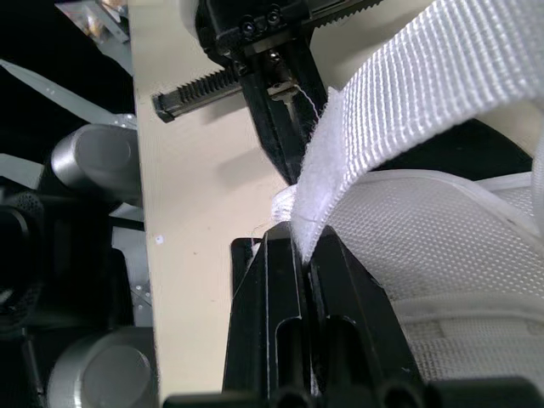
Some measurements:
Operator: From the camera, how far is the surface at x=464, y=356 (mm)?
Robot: Roughly 90 mm.
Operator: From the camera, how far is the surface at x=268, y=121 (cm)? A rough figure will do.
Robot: Somewhere near 13 cm.
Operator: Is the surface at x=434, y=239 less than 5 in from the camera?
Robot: Yes
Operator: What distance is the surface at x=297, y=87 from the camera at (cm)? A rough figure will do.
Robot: Its depth is about 13 cm.
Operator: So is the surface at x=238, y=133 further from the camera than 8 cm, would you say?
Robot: Yes
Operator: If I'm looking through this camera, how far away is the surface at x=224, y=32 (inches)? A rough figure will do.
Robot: Depth: 5 in.
